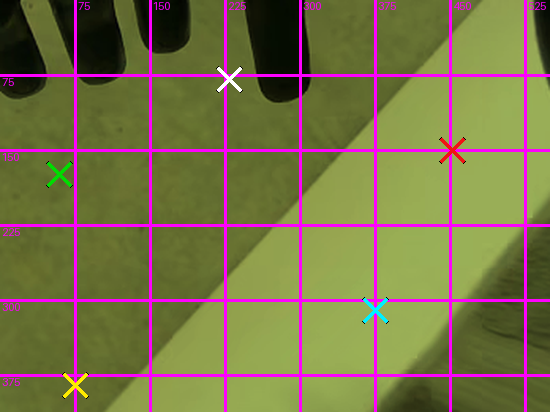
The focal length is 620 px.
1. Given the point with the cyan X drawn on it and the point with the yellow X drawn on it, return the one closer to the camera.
The point with the cyan X drawn on it
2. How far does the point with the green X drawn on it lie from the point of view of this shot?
586 mm
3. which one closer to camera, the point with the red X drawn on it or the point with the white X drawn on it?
The point with the red X drawn on it
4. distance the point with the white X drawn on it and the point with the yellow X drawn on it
342 mm
